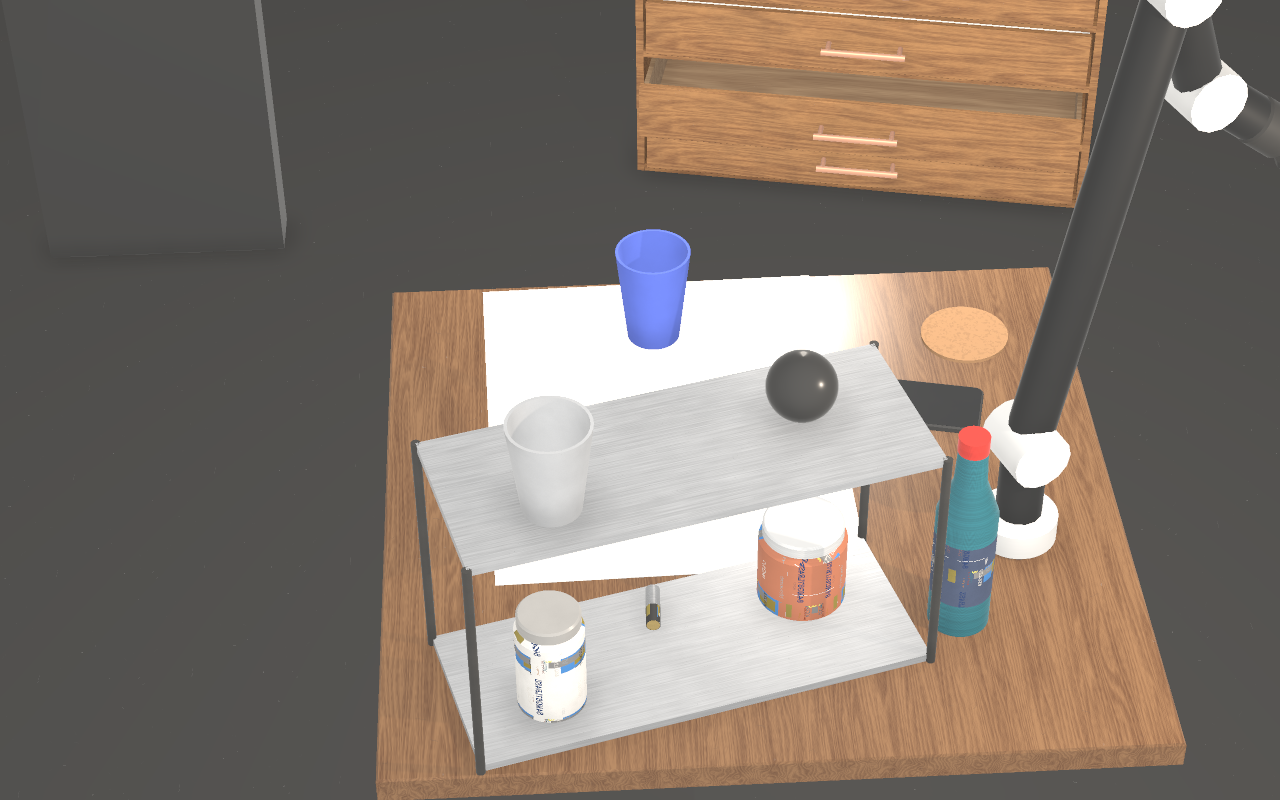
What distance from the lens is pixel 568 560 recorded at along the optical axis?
102.28 inches

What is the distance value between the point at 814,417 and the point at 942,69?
2044 millimetres

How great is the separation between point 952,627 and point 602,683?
0.345m

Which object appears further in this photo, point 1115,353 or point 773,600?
point 1115,353

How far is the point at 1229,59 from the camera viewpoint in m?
4.772

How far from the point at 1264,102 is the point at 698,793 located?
53.89 inches

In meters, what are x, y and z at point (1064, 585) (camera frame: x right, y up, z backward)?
(0.420, -0.184, -2.564)

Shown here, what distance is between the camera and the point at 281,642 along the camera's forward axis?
3636 mm

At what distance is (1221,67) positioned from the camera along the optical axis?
2378 millimetres

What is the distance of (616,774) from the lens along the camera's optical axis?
2.386m

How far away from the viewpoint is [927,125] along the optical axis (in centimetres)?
425.7

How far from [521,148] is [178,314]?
717 mm

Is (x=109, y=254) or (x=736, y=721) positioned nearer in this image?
(x=736, y=721)

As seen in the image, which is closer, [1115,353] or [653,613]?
[653,613]

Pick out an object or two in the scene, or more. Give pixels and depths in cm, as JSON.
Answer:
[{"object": "coaster", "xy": [964, 334], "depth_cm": 286.6}, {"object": "bottle", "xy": [968, 539], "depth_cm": 242.8}]

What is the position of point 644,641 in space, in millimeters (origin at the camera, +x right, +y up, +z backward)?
(4, -233, -2498)

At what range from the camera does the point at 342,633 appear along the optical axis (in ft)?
11.971

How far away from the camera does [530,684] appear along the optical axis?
2.384 m
